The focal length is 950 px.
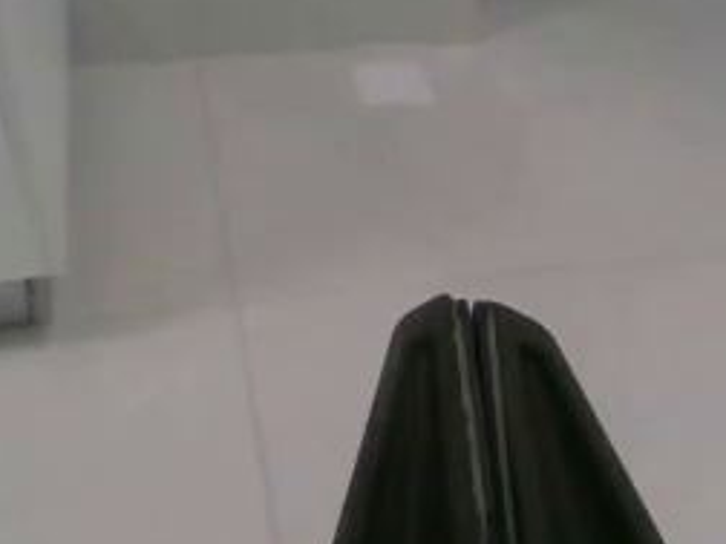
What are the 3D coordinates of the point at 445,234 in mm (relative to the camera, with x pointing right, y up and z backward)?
(99, 40, -1143)

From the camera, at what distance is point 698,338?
103.1 centimetres

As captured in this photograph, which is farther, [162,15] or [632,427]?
[162,15]

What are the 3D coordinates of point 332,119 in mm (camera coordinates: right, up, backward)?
(-41, 202, -1312)

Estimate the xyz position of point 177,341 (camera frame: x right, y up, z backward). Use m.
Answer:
(-0.194, -0.077, -0.989)

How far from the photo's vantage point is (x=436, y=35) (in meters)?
1.524

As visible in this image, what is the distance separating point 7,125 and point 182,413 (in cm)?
30.7

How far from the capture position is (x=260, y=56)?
4.699 ft

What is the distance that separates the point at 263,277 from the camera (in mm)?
1069

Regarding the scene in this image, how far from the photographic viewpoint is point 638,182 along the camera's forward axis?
1.242 metres

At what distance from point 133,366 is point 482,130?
60.6cm

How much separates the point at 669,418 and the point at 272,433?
40.4cm

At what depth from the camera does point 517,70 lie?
1436 millimetres

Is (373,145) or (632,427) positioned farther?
(373,145)

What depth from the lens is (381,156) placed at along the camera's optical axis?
125.6cm

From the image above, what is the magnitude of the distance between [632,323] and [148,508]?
557mm

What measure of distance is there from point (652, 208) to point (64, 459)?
2.523 ft

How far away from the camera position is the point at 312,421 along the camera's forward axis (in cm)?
91.8

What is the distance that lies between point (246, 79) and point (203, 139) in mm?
156

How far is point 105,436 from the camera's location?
0.893m
